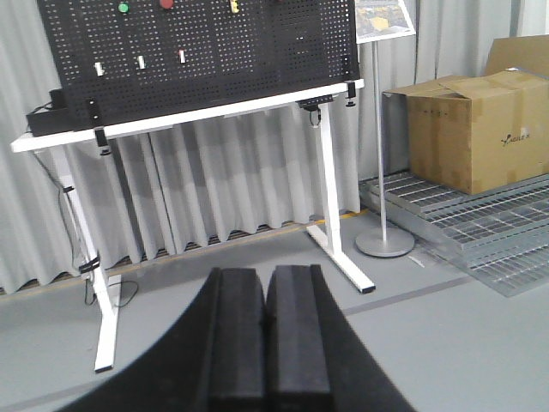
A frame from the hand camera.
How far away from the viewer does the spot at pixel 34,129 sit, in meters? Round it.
about 1.31 m
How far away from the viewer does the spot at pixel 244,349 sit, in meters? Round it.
about 0.08 m
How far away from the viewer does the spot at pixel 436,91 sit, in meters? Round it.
about 2.10 m
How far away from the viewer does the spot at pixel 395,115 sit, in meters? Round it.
about 2.49 m
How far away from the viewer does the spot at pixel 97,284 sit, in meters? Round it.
about 1.68 m
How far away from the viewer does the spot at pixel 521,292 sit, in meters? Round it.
about 1.56 m
